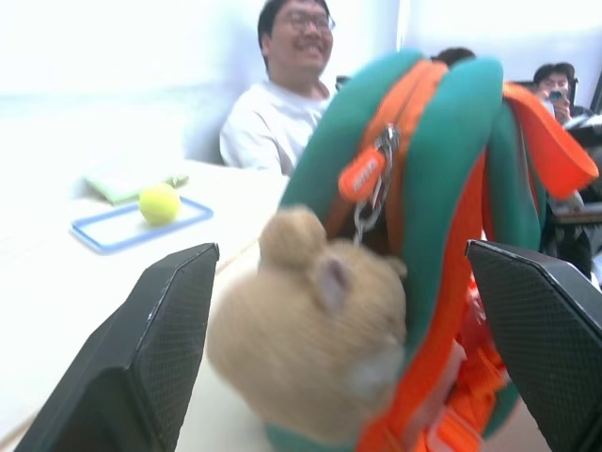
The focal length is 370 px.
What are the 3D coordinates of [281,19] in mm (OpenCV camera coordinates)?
(-46, -499, 880)

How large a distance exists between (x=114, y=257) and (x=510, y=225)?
0.52 metres

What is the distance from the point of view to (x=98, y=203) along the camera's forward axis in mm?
699

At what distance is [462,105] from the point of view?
0.406 feet

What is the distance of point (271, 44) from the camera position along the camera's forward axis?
0.91 metres

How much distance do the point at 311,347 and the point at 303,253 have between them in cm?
2.9

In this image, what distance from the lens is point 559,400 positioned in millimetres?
67

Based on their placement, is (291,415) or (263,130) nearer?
(291,415)

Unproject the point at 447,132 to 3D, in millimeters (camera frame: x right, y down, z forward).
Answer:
(48, -31, 121)

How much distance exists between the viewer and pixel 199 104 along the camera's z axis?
2.878ft

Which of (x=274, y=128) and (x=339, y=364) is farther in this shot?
(x=274, y=128)

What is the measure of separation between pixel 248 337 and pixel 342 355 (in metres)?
0.03

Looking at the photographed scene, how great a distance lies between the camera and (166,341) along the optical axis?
6.7cm

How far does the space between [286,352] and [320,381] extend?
0.01 m

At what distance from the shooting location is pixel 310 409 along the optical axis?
115 mm

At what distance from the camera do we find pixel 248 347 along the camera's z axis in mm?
118

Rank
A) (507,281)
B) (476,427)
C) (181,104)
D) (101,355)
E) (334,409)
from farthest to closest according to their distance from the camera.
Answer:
(181,104) > (476,427) > (334,409) > (507,281) > (101,355)

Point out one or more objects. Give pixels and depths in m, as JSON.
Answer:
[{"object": "orange zipper tag", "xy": [361, 173], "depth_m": 0.120}]
